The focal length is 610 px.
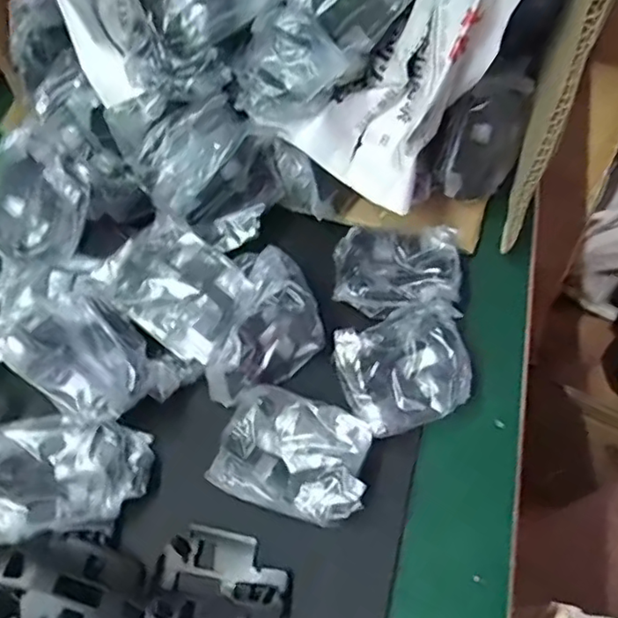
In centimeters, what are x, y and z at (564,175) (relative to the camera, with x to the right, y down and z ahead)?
(30.4, -15.9, 72.7)

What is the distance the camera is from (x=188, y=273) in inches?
12.67

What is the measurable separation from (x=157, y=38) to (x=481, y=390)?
0.26m

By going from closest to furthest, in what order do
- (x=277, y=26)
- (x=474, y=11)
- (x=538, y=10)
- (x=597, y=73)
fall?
(x=474, y=11)
(x=277, y=26)
(x=538, y=10)
(x=597, y=73)

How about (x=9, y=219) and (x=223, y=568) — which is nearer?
(x=223, y=568)

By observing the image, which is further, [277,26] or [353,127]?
[353,127]

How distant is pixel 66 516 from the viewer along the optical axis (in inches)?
11.72

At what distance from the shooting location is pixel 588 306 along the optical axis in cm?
66.8

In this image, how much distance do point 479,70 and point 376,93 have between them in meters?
0.06

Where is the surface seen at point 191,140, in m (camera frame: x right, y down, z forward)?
(-0.067, -0.096, 0.346)

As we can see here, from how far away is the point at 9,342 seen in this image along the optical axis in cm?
30.9

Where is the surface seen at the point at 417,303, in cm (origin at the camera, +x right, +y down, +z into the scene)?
(6.2, -0.3, 35.0)

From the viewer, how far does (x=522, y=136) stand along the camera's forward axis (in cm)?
36.8

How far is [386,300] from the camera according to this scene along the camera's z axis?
35.1 centimetres

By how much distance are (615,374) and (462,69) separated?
0.41 metres

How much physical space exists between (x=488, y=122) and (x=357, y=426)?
0.616 feet

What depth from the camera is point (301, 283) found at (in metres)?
0.35

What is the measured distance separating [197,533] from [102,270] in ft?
0.49

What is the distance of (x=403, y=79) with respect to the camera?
1.077ft

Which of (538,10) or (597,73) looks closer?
(538,10)

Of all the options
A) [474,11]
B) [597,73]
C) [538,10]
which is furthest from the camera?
[597,73]

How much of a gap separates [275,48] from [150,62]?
0.219 feet

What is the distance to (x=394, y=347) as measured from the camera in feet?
1.12
